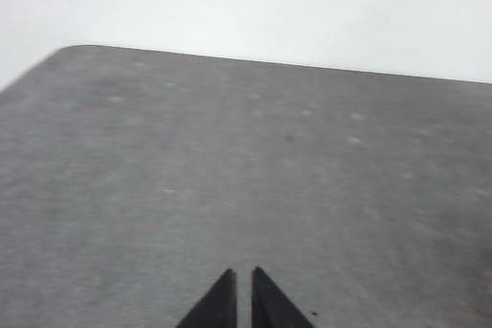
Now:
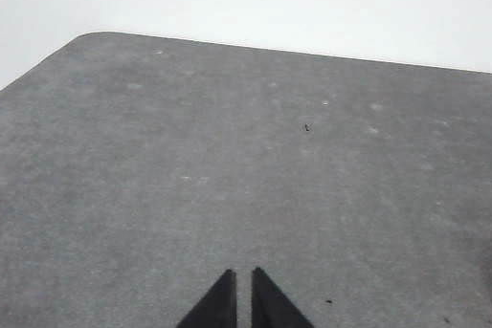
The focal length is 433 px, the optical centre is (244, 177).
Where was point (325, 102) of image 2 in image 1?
[307, 113]
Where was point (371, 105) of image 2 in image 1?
[352, 115]
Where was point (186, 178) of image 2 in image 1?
[170, 191]
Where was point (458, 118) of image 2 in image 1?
[436, 126]
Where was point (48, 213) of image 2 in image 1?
[29, 230]
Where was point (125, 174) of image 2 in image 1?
[109, 188]
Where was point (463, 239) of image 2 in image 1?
[445, 247]
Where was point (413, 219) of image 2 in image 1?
[395, 228]
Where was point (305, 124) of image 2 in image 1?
[288, 135]
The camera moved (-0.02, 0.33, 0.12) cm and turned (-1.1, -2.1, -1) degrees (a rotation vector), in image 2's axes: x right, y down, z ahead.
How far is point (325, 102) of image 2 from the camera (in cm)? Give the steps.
Match in image 1: (307, 113)
Lens distortion: small
With the camera's turn undone = (307, 113) rotated by (1.1, 2.1, 1) degrees = (325, 105)
Shift in y = 105 - 102 = 3 px, too small to triangulate
Depth by eye ≈ 55.9 cm
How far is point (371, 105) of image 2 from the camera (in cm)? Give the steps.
Match in image 1: (352, 115)
Lens distortion: small
With the camera's turn undone = (352, 115) rotated by (1.1, 2.1, 1) degrees = (371, 108)
Shift in y = 108 - 105 = 3 px, too small to triangulate
Depth by eye ≈ 56.2 cm
